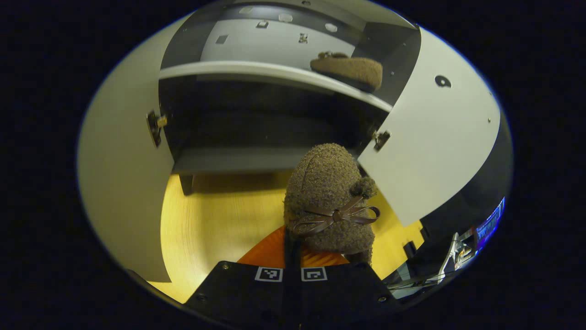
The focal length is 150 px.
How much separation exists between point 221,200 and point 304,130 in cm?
32.8

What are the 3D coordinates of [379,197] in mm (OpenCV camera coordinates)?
(310, 125, 456)

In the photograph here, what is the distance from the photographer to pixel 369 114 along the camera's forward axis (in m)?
0.338

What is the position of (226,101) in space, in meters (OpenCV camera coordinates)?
(-0.216, -0.241, 0.392)

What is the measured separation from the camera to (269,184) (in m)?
0.397

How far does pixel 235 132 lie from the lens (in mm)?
347

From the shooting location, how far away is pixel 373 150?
331 mm

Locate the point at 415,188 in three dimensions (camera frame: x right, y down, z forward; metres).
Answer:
(0.252, 0.050, 0.221)

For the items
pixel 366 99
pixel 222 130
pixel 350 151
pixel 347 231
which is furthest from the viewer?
pixel 350 151

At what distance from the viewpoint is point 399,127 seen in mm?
256

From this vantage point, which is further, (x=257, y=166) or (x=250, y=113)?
(x=250, y=113)

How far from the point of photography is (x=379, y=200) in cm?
44.5

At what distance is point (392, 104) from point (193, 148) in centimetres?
49.5

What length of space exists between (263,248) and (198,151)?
0.890 feet

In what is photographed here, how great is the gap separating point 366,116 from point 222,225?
48.2 cm

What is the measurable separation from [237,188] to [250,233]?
0.139m

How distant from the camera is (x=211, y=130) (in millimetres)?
329

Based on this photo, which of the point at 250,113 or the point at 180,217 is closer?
the point at 180,217

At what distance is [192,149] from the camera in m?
0.263

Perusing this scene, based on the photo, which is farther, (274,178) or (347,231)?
(274,178)

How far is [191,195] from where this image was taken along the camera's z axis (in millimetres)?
302

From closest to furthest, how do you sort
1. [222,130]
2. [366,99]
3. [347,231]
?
[347,231], [366,99], [222,130]

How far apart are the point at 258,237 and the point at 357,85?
0.391 m
